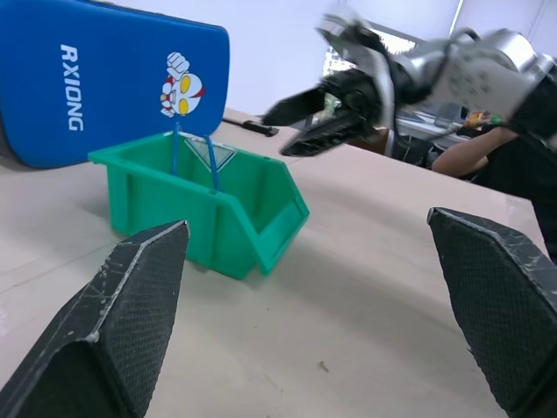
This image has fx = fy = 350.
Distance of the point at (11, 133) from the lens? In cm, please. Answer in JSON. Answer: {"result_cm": 36.6}
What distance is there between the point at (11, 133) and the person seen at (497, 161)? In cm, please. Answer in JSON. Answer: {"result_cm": 102.7}
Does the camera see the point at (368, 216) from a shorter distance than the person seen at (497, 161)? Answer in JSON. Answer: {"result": true}
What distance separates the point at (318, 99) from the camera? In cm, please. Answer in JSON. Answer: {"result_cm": 35.9}
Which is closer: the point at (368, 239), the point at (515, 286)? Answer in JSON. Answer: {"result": "point at (515, 286)"}
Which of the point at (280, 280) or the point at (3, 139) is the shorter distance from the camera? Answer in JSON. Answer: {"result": "point at (280, 280)"}
